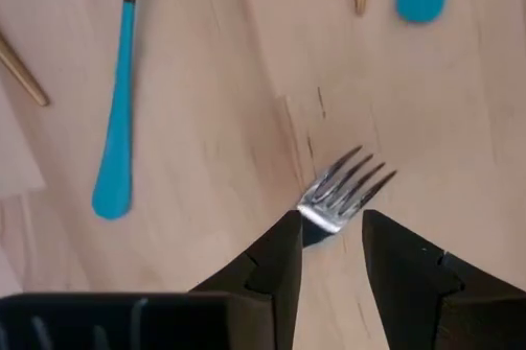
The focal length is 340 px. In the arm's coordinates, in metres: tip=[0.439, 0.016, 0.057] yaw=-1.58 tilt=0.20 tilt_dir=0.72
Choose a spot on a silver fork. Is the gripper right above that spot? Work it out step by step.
Silver fork: at (332, 203)
Spot straight below the gripper: (344, 177)
Gap right in the picture ~ -0.007 m
Gap up in the picture ~ -0.013 m
Picture right, in the arm's axes = (cos(yaw), sin(yaw)) = (cos(-1.58), sin(-1.58)) = (-0.009, -1.000)
Picture up, in the arm's axes = (-sin(yaw), cos(yaw)) = (1.000, -0.009)
Move = gap right * picture right + gap up * picture up = -0.007 * (-0.009, -1.000) + (-0.013) * (1.000, -0.009) = (-0.013, 0.007) m
New position = tip + move = (0.439, 0.016) + (-0.013, 0.007) = (0.426, 0.023) m
Distance to move = sqrt((-0.013)**2 + 0.007**2) = 0.015 m
Lined up (within 0.02 m)? 0.015 < 0.02, so yes
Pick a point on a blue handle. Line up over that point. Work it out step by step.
Blue handle: at (111, 200)
Spot straight below the gripper: (344, 177)
Gap right in the picture ~ -0.125 m
Gap up in the picture ~ -0.015 m
Picture right, in the arm's axes = (cos(yaw), sin(yaw)) = (cos(-1.58), sin(-1.58)) = (-0.009, -1.000)
Picture up, in the arm's axes = (-sin(yaw), cos(yaw)) = (1.000, -0.009)
Move = gap right * picture right + gap up * picture up = -0.125 * (-0.009, -1.000) + (-0.015) * (1.000, -0.009) = (-0.014, 0.125) m
New position = tip + move = (0.439, 0.016) + (-0.014, 0.125) = (0.425, 0.141) m
Distance to move = sqrt((-0.014)**2 + 0.125**2) = 0.126 m
Lined up to begin with (within 0.02 m)? 0.126 >= 0.02, so no
